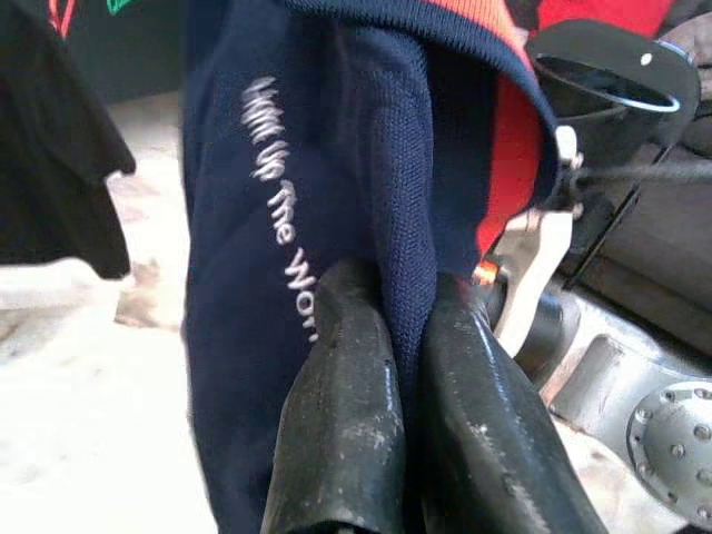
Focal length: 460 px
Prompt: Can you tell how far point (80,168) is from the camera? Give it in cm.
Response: 76.3 cm

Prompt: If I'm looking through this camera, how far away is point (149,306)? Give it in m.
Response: 1.103 m

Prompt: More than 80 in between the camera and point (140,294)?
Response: no

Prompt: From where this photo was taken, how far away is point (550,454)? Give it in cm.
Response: 5.5 cm

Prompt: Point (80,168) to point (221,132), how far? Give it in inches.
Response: 29.2 in

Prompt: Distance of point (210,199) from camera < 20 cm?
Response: yes

